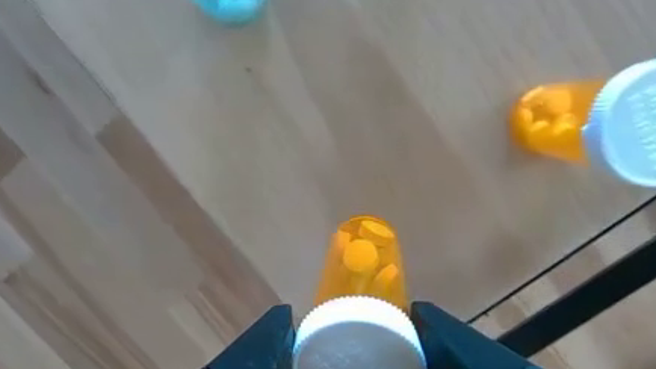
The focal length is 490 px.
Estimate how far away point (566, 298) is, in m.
0.145
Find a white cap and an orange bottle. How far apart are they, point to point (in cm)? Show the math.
White cap: pixel (358, 359), depth ≈ 9.0 cm
Orange bottle: pixel (363, 271), depth ≈ 12.7 cm
Gap across the image ≈ 1.4 cm
Depth gap = 12.7 - 9.0 = 3.7 cm
Total distance = √(gap across the image² + depth gap²) = √(1.4² + 3.7²) = 4.0 cm
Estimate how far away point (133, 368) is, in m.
0.358
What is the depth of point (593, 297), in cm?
14.4
